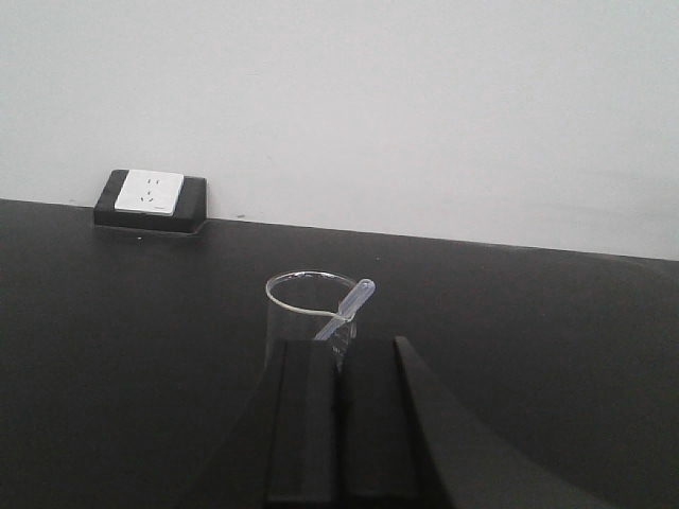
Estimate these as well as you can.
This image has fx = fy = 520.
Q: How far does the spot at [201, 191] lie from the point of view of this shot? (in cm) Roughly is fine. Return JSON.
A: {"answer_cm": 83}
Q: Distance of the spot at [168, 402] from the lens? (in cm) Roughly is fine. Return JSON.
A: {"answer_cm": 38}
Q: How far into the scene is the spot at [617, 421], counting from the camera? (in cm) Roughly is fine. Return JSON.
A: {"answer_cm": 42}
Q: Estimate the camera's range to the spot at [469, 421]. (in cm) Roughly is fine. Return JSON.
A: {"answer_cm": 9}
